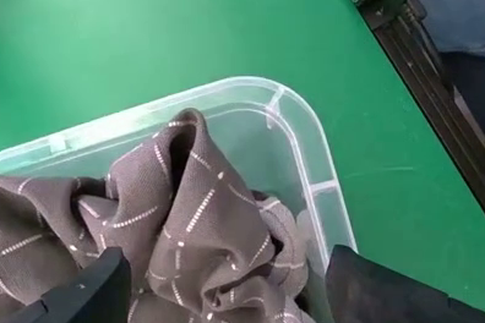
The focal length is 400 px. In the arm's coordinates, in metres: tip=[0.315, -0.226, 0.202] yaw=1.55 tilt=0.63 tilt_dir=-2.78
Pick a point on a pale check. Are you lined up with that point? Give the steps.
Pale check: pixel (200, 231)
Where the gripper would land if it went straight down: (256, 278)
Offset right in the picture ≈ -0.018 m
Offset up in the picture ≈ 0.018 m
Picture right, in the arm's axes = (cos(yaw), sin(yaw)) = (cos(1.55), sin(1.55)) = (0.021, 1.000)
Picture up, in the arm's axes = (-sin(yaw), cos(yaw)) = (-1.000, 0.021)
Move = offset right × picture right + offset up × picture up = -0.018 × (0.021, 1.000) + 0.018 × (-1.000, 0.021) = (-0.018, -0.018) m
Goal = tip + move = (0.315, -0.226) + (-0.018, -0.018) = (0.297, -0.244) m
Distance to move = √((-0.018)² + (-0.018)²) = 0.025 m
Lined up (within 0.02 m)? 0.025 ≥ 0.02, so no
